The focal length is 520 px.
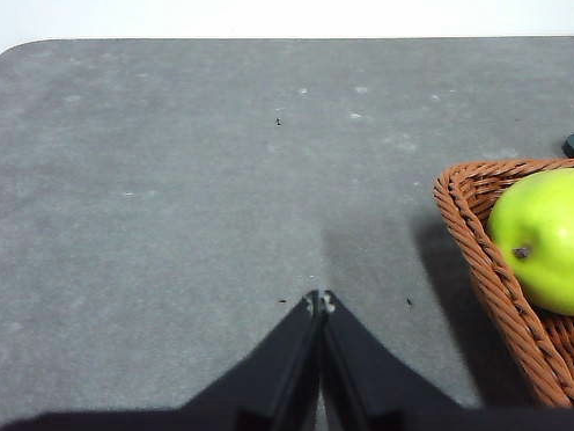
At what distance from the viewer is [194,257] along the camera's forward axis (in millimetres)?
341

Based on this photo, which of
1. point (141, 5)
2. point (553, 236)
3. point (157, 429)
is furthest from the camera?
point (141, 5)

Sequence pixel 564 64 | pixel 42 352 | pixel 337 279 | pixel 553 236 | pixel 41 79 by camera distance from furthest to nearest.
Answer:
pixel 564 64 → pixel 41 79 → pixel 337 279 → pixel 42 352 → pixel 553 236

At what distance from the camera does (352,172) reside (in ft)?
1.410

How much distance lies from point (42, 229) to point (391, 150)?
0.283 m

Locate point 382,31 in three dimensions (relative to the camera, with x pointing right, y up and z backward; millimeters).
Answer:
(137, 263, -741)

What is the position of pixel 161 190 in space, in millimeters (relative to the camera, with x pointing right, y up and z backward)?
(-95, 19, -407)

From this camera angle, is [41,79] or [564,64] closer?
[41,79]

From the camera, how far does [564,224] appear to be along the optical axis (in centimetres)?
23.5

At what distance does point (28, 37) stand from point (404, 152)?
55.4 centimetres

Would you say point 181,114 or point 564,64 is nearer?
point 181,114

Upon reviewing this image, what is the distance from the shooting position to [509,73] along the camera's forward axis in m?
0.624

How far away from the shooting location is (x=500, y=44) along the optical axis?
71.9 centimetres

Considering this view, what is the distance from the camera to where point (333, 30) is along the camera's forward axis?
0.737 meters

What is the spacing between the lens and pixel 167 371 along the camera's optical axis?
268 millimetres

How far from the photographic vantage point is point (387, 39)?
0.740 meters

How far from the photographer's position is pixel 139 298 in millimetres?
311

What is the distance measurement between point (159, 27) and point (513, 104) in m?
0.472

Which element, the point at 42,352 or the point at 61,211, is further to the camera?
the point at 61,211

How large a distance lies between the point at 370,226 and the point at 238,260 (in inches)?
3.79

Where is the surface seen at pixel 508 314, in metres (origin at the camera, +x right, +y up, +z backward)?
(0.089, -0.040, -0.208)

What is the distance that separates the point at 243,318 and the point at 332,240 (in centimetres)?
8.9

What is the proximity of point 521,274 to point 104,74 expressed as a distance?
0.527m
